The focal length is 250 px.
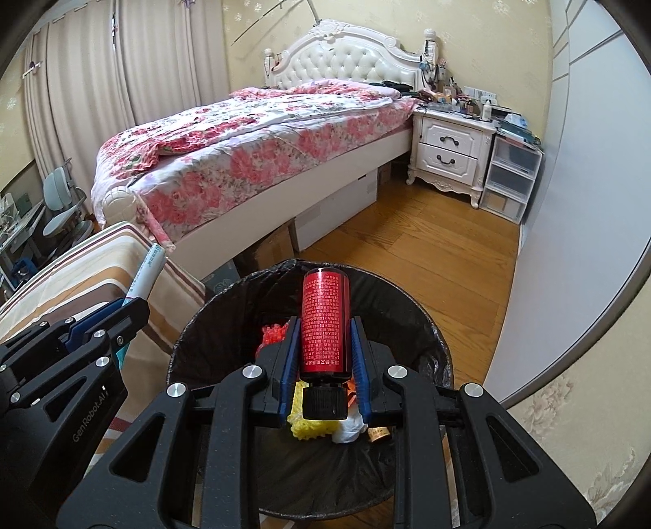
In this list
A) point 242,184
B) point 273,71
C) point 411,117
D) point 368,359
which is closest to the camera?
point 368,359

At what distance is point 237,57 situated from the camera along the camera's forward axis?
2239 millimetres

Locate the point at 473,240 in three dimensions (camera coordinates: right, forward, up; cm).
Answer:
(78.9, 117.7, 11.8)

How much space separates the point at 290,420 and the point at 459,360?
2.318 feet

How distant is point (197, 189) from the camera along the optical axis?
1.972ft

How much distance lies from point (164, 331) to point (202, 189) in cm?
45.3

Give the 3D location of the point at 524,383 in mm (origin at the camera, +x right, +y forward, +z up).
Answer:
(398, 343, -243)

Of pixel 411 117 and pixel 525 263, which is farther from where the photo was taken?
pixel 411 117

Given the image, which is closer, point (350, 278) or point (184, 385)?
point (184, 385)

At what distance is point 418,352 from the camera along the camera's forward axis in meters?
0.230

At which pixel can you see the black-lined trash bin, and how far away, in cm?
(431, 338), 21.7 cm

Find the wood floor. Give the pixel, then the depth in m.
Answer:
(427, 252), 1.128 m

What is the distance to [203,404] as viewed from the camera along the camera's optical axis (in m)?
0.064

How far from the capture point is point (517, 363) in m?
0.445

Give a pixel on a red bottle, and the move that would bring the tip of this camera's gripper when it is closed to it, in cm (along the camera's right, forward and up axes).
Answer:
(324, 326), offset (-0.2, -2.3, 0.9)

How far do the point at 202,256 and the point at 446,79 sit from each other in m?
1.930

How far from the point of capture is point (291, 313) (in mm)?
304

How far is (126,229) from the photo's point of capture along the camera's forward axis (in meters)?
0.285

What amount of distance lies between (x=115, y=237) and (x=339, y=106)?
100.7 centimetres

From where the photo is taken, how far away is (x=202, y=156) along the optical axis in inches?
22.74
